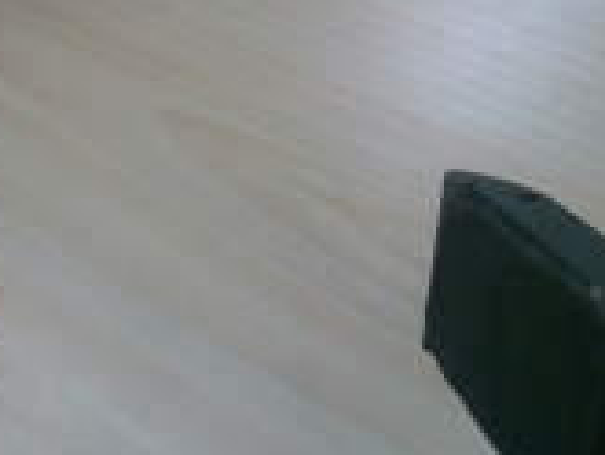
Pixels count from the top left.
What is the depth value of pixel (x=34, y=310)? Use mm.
Maybe 177 mm.
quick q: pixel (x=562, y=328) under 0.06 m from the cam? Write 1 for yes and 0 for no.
0
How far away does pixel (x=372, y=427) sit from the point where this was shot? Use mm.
Roughly 175 mm.
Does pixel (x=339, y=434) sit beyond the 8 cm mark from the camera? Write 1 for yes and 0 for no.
1
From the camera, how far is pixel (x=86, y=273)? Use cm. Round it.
About 18 cm from the camera.
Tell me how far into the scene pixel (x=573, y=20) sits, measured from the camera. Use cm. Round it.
About 27 cm from the camera.
